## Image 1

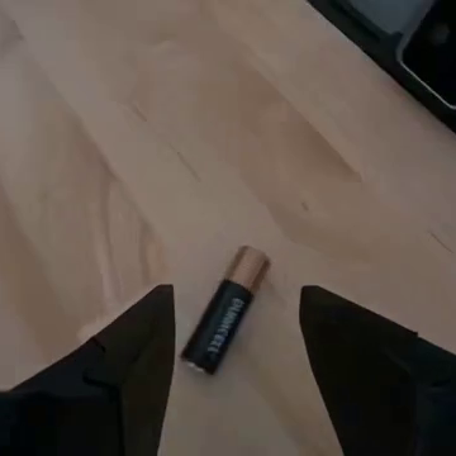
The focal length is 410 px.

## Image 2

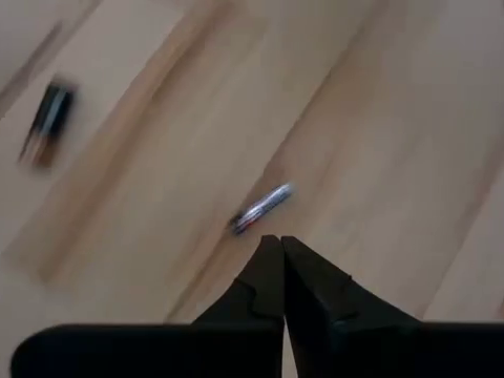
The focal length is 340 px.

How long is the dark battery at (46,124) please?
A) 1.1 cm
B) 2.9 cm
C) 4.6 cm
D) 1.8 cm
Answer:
C)
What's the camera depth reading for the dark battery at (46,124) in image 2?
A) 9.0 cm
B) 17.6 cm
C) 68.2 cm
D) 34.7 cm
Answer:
B)
